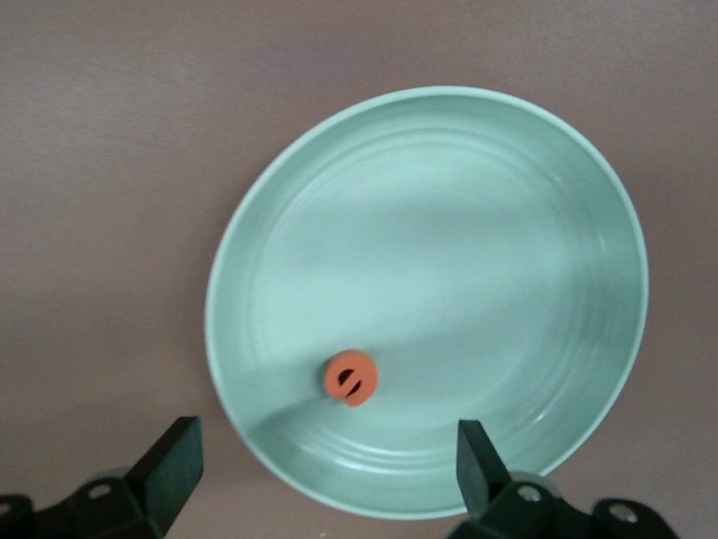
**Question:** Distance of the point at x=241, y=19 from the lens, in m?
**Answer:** 0.177 meters

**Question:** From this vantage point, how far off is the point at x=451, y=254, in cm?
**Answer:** 20.6 centimeters

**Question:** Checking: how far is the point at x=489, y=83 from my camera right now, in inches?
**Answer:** 7.7 inches

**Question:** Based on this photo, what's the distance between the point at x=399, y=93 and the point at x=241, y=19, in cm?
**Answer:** 7.5 centimeters

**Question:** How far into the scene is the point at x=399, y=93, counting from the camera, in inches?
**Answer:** 6.5 inches

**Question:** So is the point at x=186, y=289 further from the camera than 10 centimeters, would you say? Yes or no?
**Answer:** yes

